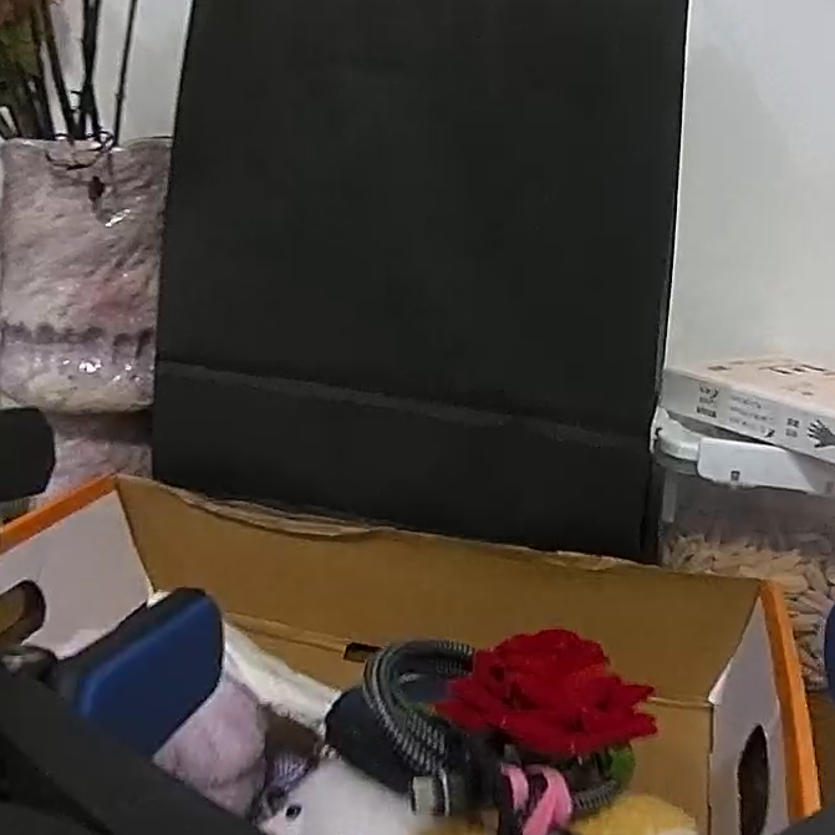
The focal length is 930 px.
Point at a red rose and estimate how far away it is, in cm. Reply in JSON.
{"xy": [548, 692], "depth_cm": 24.5}
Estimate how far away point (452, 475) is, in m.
0.424
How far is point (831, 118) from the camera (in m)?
0.468
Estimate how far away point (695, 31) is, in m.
0.475
